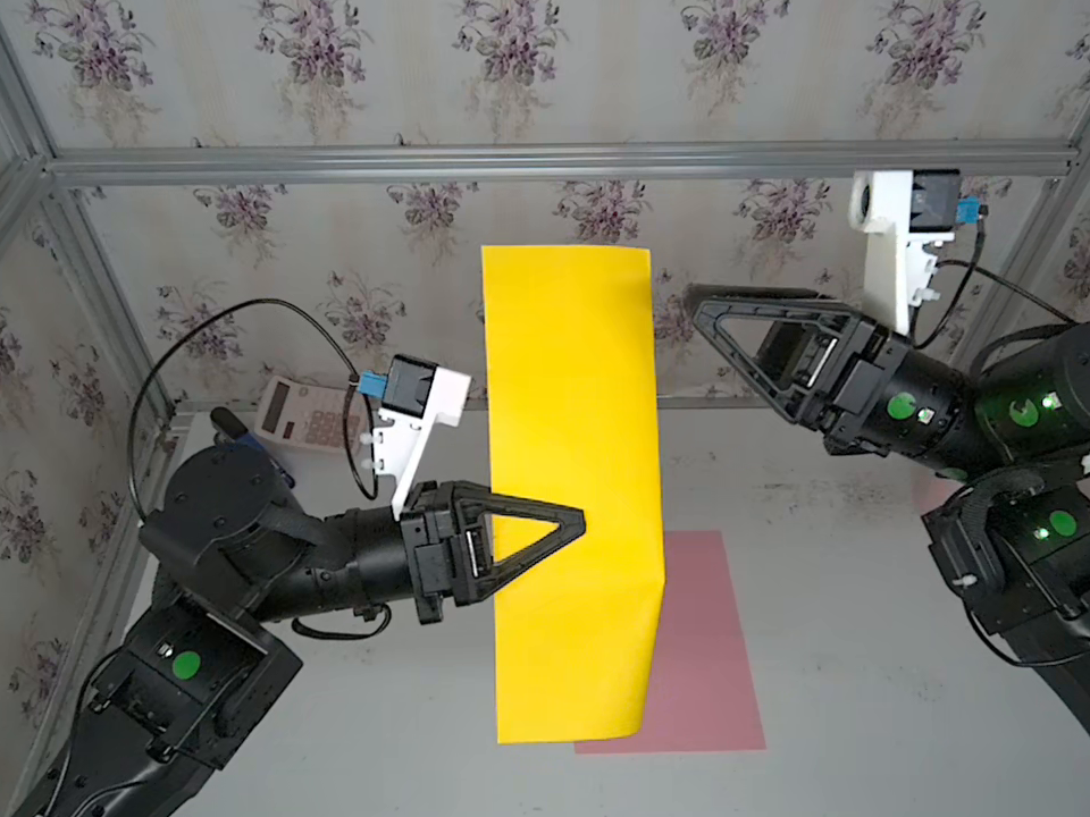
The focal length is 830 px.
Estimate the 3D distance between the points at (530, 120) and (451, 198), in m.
0.140
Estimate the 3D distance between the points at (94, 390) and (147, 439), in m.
0.143
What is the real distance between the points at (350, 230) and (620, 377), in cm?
67.2
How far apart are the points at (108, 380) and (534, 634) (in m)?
0.902
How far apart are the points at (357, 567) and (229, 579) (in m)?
0.072
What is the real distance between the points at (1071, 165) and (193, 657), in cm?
107.3
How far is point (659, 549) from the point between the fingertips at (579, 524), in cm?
5.3
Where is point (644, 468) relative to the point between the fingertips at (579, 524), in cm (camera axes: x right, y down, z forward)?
4.0, -3.4, 1.1
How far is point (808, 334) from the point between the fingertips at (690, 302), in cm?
6.6
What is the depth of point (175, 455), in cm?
118.5
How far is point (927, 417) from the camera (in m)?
0.453
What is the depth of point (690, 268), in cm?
112.3
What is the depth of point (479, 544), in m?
0.484
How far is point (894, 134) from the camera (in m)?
0.977
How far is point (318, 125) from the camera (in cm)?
95.4
